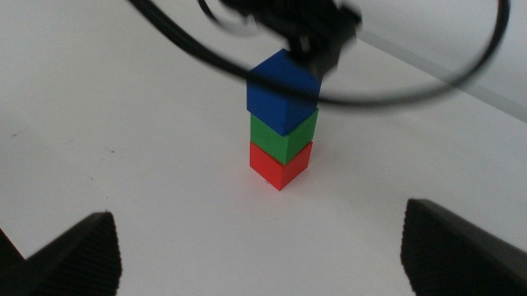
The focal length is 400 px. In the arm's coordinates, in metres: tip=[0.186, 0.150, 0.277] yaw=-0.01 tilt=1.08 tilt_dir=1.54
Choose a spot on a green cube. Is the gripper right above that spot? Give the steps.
Green cube: pixel (282, 146)
Going straight down, the gripper lands: below the image
Error right in the image ≈ 0.036 m
Error up in the image ≈ 0.201 m
Image right, in the arm's axes = (cos(yaw), sin(yaw)) = (cos(-0.01), sin(-0.01)) = (1.000, -0.010)
Image up, in the arm's axes = (-sin(yaw), cos(yaw)) = (0.010, 1.000)
Move = error right × image right + error up × image up = 0.036 × (1.000, -0.010) + 0.201 × (0.010, 1.000) = (0.038, 0.201) m
New position = tip + move = (0.186, 0.150) + (0.038, 0.201) = (0.224, 0.351) m
Distance to move = √(0.038² + 0.201²) = 0.205 m
Lined up (within 0.02 m)? 0.205 ≥ 0.02, so no
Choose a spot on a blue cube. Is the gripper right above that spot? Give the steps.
Blue cube: pixel (280, 110)
Going straight down, the gripper lands: below the image
Error right in the image ≈ 0.029 m
Error up in the image ≈ 0.200 m
Image right, in the arm's axes = (cos(yaw), sin(yaw)) = (cos(-0.01), sin(-0.01)) = (1.000, -0.010)
Image up, in the arm's axes = (-sin(yaw), cos(yaw)) = (0.010, 1.000)
Move = error right × image right + error up × image up = 0.029 × (1.000, -0.010) + 0.200 × (0.010, 1.000) = (0.031, 0.200) m
New position = tip + move = (0.186, 0.150) + (0.031, 0.200) = (0.217, 0.350) m
Distance to move = √(0.031² + 0.200²) = 0.202 m
Lined up (within 0.02 m)? 0.202 ≥ 0.02, so no
